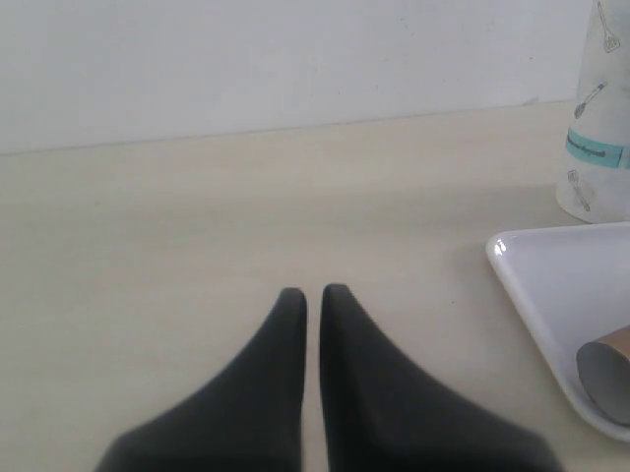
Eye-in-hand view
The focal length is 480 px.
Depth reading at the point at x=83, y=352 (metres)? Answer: Maybe 0.339 metres.
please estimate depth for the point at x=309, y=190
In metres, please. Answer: Somewhere near 0.511 metres.
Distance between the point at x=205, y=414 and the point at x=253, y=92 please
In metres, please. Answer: I get 0.588 metres.
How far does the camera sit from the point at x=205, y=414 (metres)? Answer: Maybe 0.062 metres.
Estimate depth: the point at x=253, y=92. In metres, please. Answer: The point at x=253, y=92 sits about 0.618 metres away.
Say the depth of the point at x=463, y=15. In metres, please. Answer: It's 0.592 metres away.
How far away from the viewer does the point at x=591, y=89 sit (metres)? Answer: It's about 0.399 metres away.
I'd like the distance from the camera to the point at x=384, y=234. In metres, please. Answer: Estimated at 0.434 metres.
